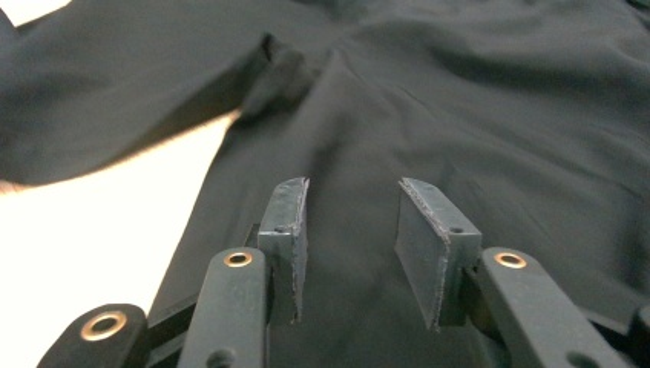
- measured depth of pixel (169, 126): 209 mm
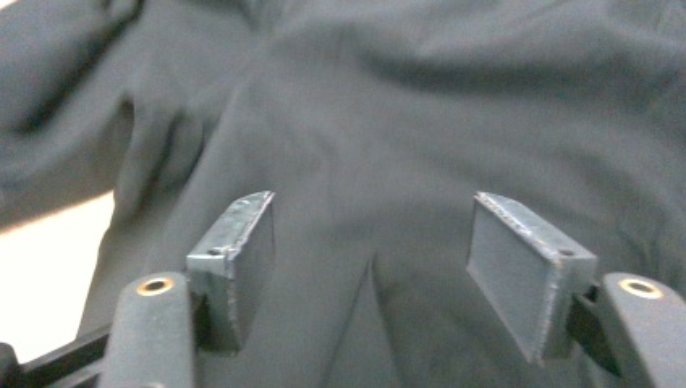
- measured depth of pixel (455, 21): 185 mm
